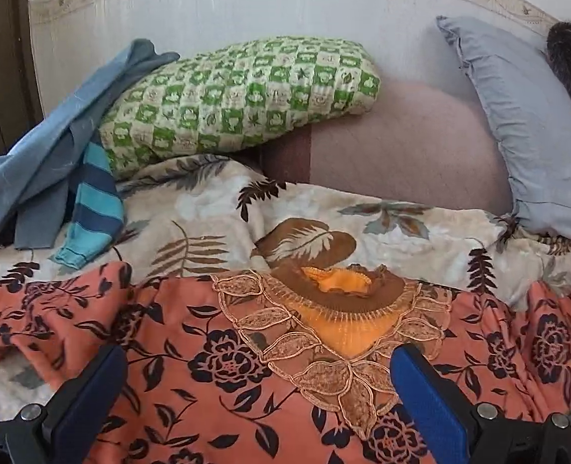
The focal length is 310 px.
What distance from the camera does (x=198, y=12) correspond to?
685 millimetres

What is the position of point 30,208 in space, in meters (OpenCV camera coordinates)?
(-0.421, -0.050, 0.383)

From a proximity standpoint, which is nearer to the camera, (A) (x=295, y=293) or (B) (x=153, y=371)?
(B) (x=153, y=371)

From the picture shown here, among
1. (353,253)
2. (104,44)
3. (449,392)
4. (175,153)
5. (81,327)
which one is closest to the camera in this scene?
(449,392)

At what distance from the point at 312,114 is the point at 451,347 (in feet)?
1.347

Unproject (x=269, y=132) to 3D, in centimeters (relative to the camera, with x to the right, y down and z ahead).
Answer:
(-2.4, -17.3, 51.2)

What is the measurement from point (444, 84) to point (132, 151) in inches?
31.89

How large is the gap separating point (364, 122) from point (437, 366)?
1.445ft

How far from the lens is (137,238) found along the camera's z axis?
15.64 inches

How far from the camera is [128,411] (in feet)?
0.643

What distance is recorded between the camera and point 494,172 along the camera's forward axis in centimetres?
53.1

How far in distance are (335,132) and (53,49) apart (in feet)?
3.461

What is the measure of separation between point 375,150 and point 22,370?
640 mm

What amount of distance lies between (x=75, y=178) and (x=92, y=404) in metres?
0.479

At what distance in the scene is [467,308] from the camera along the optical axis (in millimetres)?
329

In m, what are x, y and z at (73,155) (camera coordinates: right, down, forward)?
(-0.334, -0.132, 0.398)

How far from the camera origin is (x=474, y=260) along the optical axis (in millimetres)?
411

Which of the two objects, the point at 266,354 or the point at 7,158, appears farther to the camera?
the point at 7,158

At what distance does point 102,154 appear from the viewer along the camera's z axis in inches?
17.27

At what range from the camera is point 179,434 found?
197 millimetres

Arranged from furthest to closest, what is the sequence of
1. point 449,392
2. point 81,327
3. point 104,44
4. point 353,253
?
point 104,44
point 353,253
point 81,327
point 449,392

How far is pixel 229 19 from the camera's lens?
27.35 inches

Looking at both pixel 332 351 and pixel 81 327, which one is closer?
pixel 81 327
